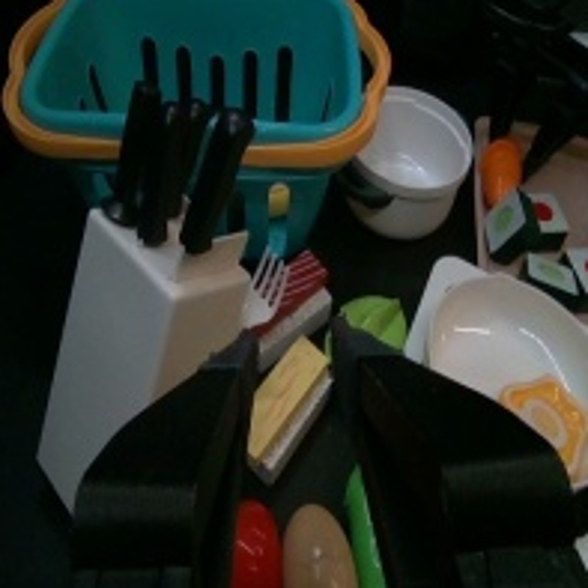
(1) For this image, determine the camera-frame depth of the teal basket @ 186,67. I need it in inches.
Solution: 18.6 in.
